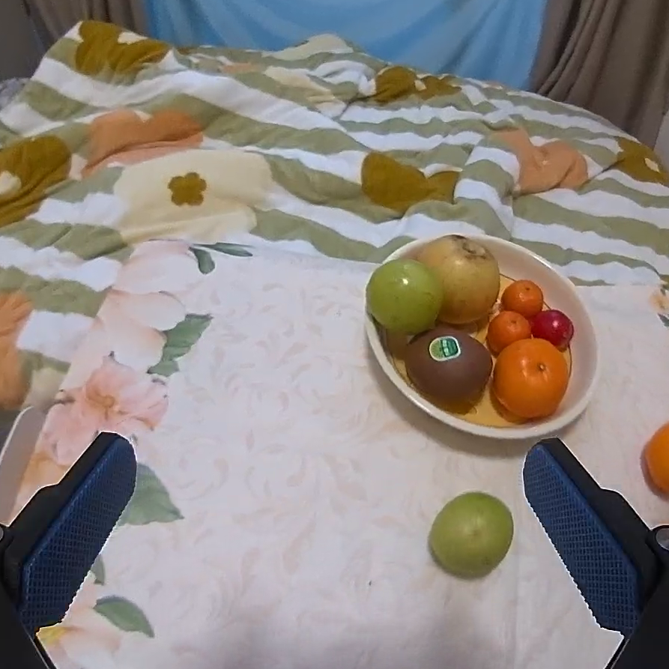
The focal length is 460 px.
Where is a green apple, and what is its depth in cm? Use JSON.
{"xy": [404, 294], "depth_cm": 31.6}
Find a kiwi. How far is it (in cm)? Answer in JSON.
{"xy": [448, 365], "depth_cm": 30.8}
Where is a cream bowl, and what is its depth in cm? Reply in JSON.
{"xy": [579, 407], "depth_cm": 29.9}
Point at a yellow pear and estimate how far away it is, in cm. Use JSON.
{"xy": [461, 274], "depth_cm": 34.2}
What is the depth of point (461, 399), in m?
0.311
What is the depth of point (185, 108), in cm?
83.8
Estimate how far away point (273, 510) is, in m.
0.282
